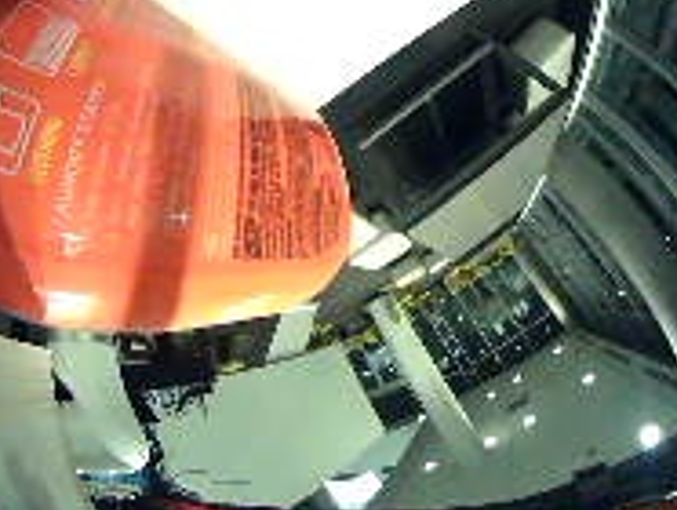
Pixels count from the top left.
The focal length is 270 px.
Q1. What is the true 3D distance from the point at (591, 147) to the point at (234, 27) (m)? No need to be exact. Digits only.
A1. 3.9

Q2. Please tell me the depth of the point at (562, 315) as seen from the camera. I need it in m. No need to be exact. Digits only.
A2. 4.2

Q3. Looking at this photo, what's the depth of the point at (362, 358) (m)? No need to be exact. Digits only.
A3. 5.2

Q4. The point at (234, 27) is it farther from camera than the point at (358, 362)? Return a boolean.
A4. false

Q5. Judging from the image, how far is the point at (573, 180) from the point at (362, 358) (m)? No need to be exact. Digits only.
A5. 4.4

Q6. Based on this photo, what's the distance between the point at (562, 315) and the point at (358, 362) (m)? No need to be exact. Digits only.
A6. 3.8

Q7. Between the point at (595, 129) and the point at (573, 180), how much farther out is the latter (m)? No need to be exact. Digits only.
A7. 0.4

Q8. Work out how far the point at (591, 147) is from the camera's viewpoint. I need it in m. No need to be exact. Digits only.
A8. 2.4

